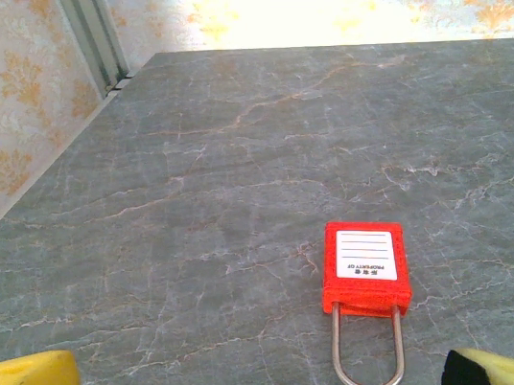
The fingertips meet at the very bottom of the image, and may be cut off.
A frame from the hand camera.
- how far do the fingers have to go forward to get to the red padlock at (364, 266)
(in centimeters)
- 8.3 cm.
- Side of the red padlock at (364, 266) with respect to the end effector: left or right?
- Right.
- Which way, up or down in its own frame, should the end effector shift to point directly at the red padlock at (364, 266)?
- Down.
